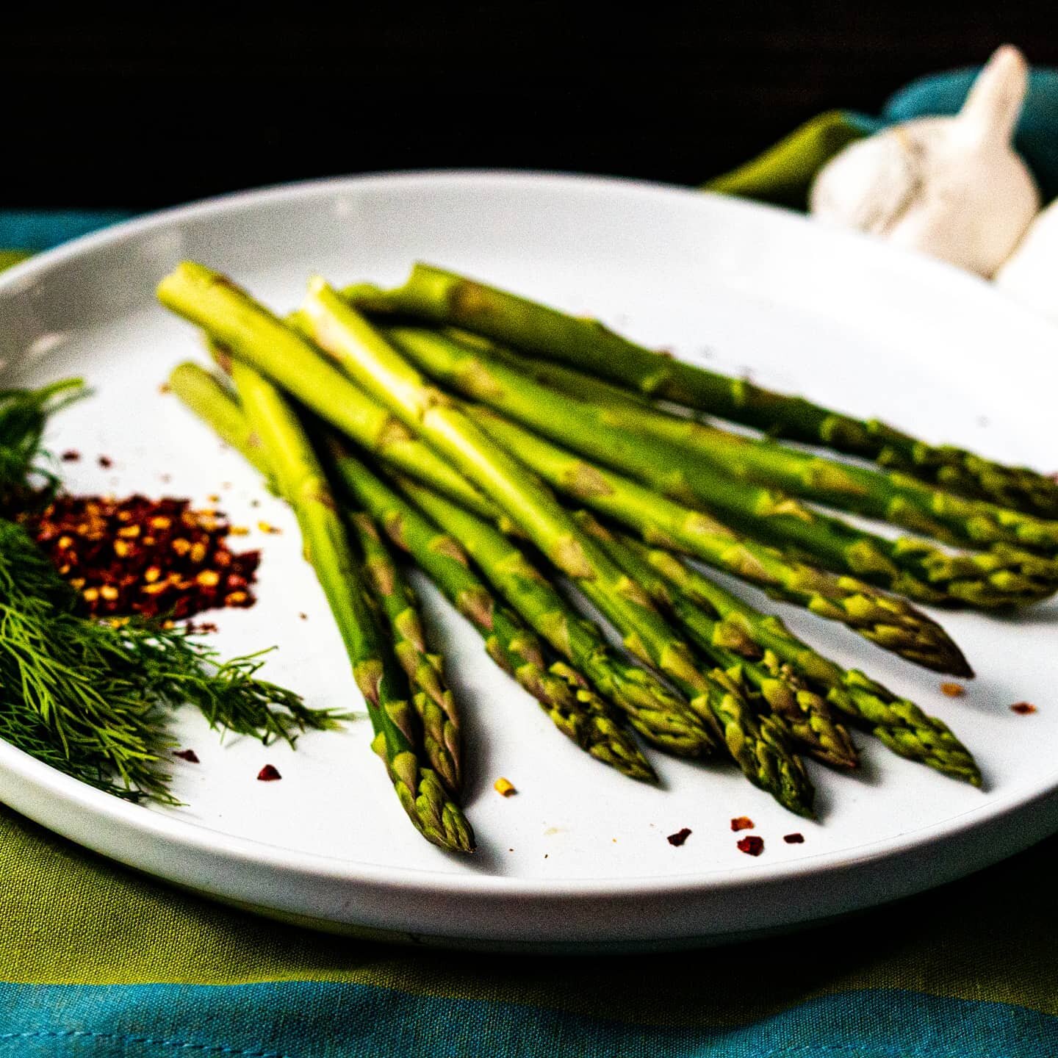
### Determine whether the garlic bulb at (940, 178) is wider than 0.029 metres.
1: Yes
2: No
1

### Would you mind estimating how wide the bundle of asparagus at (654, 510) is?
1: 0.025 metres
2: 0.215 metres
3: 0.051 metres
4: 0.105 metres
4

